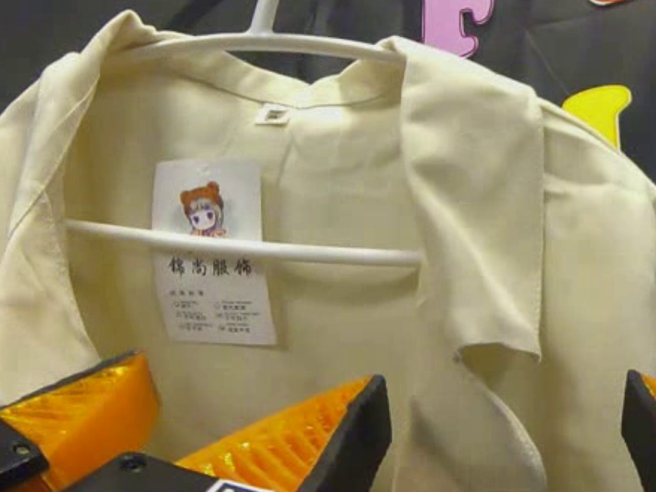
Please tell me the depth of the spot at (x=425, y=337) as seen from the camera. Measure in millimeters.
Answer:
163 mm, roughly.
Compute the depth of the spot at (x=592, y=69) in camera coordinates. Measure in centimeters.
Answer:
Roughly 68.7 cm.
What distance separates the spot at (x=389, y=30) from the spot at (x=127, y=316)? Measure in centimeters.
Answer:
Looks like 109.0 cm.
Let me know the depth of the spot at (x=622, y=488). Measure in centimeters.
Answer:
I'd say 15.0 cm.
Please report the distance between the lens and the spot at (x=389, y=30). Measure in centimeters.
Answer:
Somewhere near 107.0 cm.
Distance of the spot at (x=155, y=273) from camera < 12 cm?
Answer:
No.
